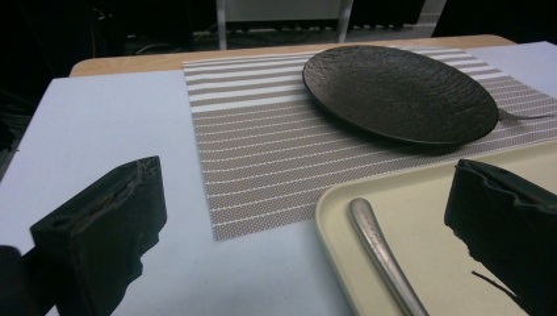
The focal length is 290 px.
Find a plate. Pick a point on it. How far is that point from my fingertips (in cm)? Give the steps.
Where the fingertips would meet: pixel (303, 177), depth ≈ 11.4 cm
Plate: pixel (393, 92), depth ≈ 32.9 cm
Forward = object depth − fingertip depth = 32.9 − 11.4 = 21.5 cm
Right of the fingertips ≈ 12.3 cm
Down from the fingertips ≈ -8.3 cm
Distance = √(forward² + right² + down²) = √(21.5² + 12.3² + (-8.3)²) = 26.1 cm
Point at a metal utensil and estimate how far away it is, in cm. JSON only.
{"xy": [363, 216], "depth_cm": 20.2}
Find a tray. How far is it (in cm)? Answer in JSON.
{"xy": [406, 195], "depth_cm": 22.3}
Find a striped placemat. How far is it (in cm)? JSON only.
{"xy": [277, 153], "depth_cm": 25.4}
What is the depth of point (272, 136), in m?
0.271
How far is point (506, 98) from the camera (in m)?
0.360
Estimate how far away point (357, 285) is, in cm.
16.8
